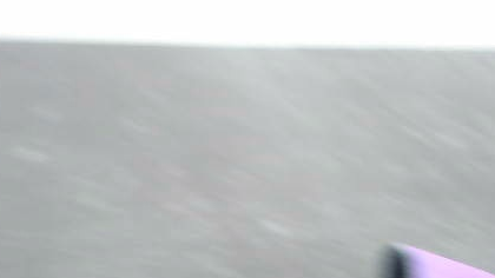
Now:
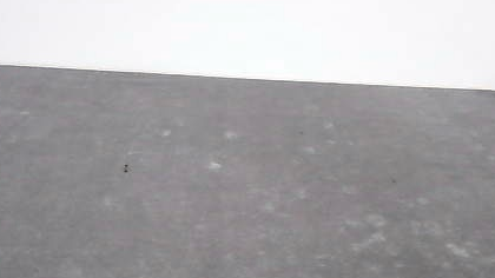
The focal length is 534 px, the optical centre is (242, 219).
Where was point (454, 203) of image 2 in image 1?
[271, 176]
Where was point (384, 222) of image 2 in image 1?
[207, 203]
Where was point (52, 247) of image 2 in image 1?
out of view
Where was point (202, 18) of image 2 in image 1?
out of view
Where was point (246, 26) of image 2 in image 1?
out of view
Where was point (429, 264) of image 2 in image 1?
[247, 245]
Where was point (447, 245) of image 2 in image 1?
[263, 222]
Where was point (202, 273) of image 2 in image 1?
out of view
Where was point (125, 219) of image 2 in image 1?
out of view
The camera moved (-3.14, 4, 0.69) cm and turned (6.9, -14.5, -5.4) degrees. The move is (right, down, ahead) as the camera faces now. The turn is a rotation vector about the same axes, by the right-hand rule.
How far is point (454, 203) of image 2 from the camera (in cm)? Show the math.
Match in image 1: (271, 176)
Lens distortion: small
Without the rotation = (271, 176) rotated by (-6.9, 14.5, 5.4) degrees = (412, 250)
Disparity in y = 250 − 203 = 47 px
Pixels from centre = 250 − 219 = 31 px
Depth = (focal length × move down − pixels from centre × move ahead) ÷ disparity = (534 × 4 − 31 × 0.69) ÷ 47 = (2136 − 21.39) ÷ 47 = 2114.61 ÷ 47 = 45.0 cm
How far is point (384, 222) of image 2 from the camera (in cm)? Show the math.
Match in image 1: (207, 203)
Lens distortion: small
Without the rotation = (207, 203) rotated by (-6.9, 14.5, 5.4) degrees = (342, 271)
Disparity in y = 271 − 222 = 49 px
Pixels from centre = 271 − 219 = 52 px
Depth = (focal length × move down − pixels from centre × move ahead) ÷ disparity = (534 × 4 − 52 × 0.69) ÷ 49 = (2136 − 35.88) ÷ 49 = 2100.12 ÷ 49 = 42.9 cm
